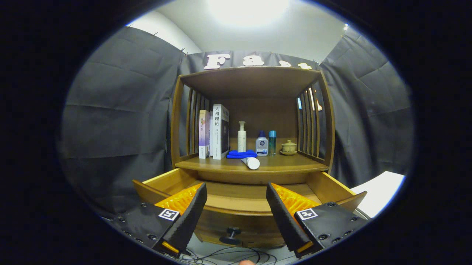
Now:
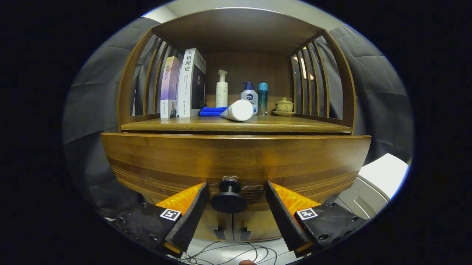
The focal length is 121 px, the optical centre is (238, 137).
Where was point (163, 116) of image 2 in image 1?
[201, 157]
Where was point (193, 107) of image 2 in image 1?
[222, 152]
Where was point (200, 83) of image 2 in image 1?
[225, 131]
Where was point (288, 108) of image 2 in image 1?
[291, 149]
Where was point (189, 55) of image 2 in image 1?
[217, 110]
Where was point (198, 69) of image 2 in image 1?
[224, 121]
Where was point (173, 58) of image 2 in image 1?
[205, 111]
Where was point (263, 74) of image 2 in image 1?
[274, 116]
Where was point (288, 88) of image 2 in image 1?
[294, 126]
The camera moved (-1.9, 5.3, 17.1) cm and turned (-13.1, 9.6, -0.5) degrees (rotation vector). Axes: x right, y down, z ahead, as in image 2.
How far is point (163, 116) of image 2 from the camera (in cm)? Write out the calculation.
Match in image 1: (201, 157)
Lens distortion: too large to triangulate
Estimated depth ~ 30.3 cm
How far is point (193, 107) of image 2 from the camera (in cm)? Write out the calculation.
Match in image 1: (222, 152)
Lens distortion: too large to triangulate
Estimated depth ~ 33.3 cm
